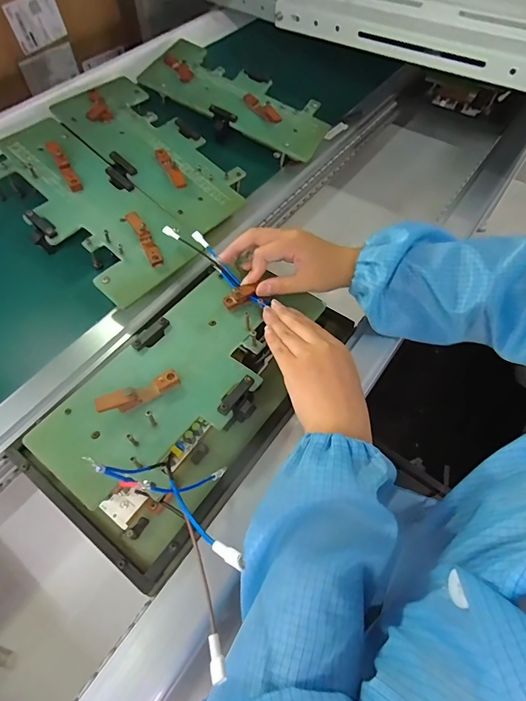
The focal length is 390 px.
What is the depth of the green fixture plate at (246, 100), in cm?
61.2
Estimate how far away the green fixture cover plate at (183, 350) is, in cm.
38.0
